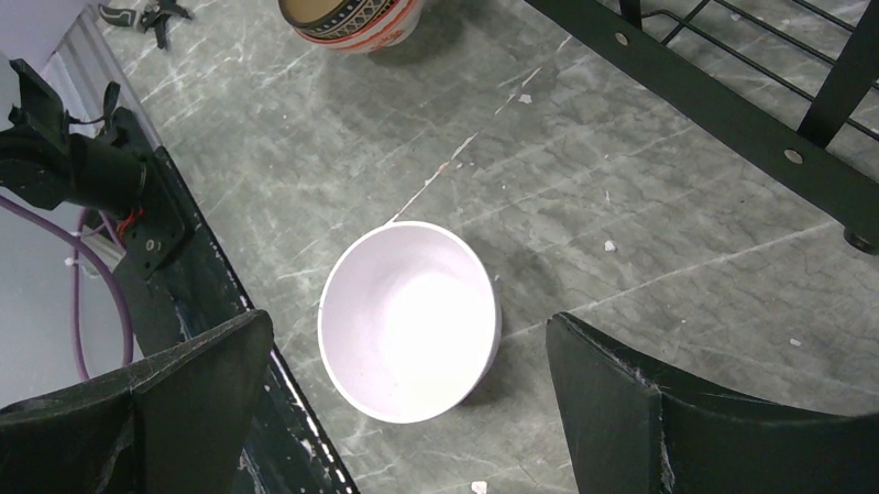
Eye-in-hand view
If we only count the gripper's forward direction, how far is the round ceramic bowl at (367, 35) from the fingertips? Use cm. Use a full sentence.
Along the tool axis, the round ceramic bowl at (367, 35) sits beyond the tool tip by 23 cm.
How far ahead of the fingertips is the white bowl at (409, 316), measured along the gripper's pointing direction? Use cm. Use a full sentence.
Along the tool axis, the white bowl at (409, 316) sits beyond the tool tip by 9 cm.
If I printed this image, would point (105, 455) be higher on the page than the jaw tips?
No.
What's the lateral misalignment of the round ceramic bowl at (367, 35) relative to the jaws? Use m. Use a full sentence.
Measured sideways from the fingers, the position of the round ceramic bowl at (367, 35) is 0.03 m to the left.
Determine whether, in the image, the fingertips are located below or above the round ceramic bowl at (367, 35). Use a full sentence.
The fingertips appear below the round ceramic bowl at (367, 35) in the image.
